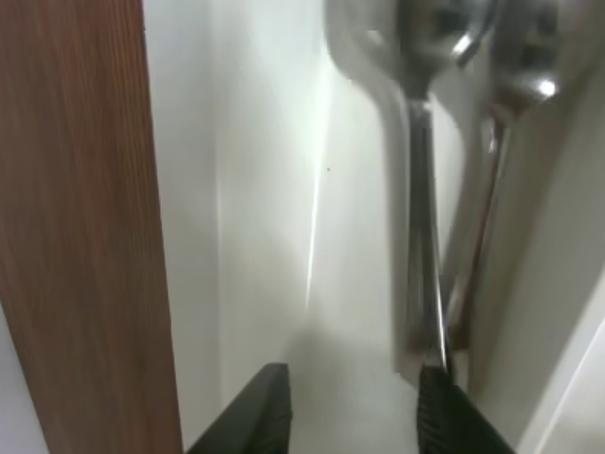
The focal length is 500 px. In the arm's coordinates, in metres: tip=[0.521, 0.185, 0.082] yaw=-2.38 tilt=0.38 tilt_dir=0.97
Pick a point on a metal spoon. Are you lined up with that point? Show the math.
Metal spoon: at (420, 116)
Going straight down, the gripper lands at: (438, 204)
Gap right in the picture ≈ -0.008 m
Gap up in the picture ≈ 0.028 m
Picture right, in the arm's axes = (cos(yaw), sin(yaw)) = (cos(-2.38), sin(-2.38)) = (-0.724, -0.690)
Picture up, in the arm's axes = (-sin(yaw), cos(yaw)) = (0.690, -0.724)
Move = gap right · picture right + gap up · picture up = -0.008 · (-0.724, -0.690) + 0.028 · (0.690, -0.724) = (0.025, -0.015) m
New position = tip + move = (0.521, 0.185) + (0.025, -0.015) = (0.546, 0.170) m
Distance to move = √(0.025² + (-0.015)²) = 0.029 m
Lined up (within 0.02 m)? 0.029 ≥ 0.02, so no
